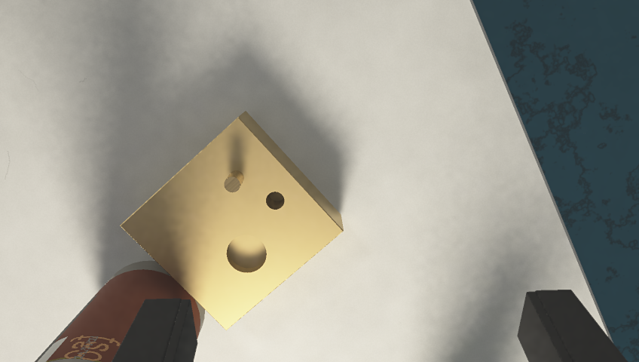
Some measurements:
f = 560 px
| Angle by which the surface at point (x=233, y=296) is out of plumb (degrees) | 90 |
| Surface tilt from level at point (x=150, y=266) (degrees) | 90 |
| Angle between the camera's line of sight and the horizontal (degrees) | 77 |
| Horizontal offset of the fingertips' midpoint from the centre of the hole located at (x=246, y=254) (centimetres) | 7 |
